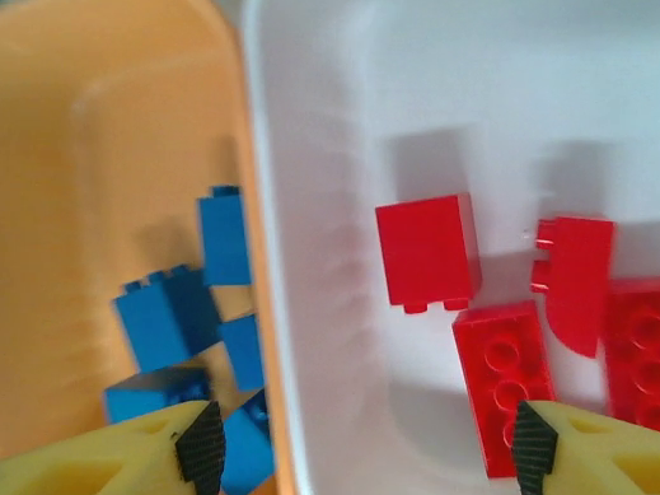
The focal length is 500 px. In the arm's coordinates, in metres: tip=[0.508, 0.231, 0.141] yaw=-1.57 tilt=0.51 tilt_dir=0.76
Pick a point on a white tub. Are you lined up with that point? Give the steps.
White tub: at (342, 54)
Spot straight below the gripper: (464, 310)
Error right in the picture ≈ -0.050 m
Error up in the picture ≈ 0.099 m
Picture right, in the arm's axes = (cos(yaw), sin(yaw)) = (cos(-1.57), sin(-1.57)) = (0.001, -1.000)
Picture up, in the arm's axes = (-sin(yaw), cos(yaw)) = (1.000, 0.001)
Move = error right × picture right + error up × picture up = -0.050 × (0.001, -1.000) + 0.099 × (1.000, 0.001) = (0.099, 0.050) m
Target = tip + move = (0.508, 0.231) + (0.099, 0.050) = (0.607, 0.281) m
Distance to move = √(0.099² + 0.050²) = 0.111 m
Lined up (within 0.02 m)? 0.111 ≥ 0.02, so no
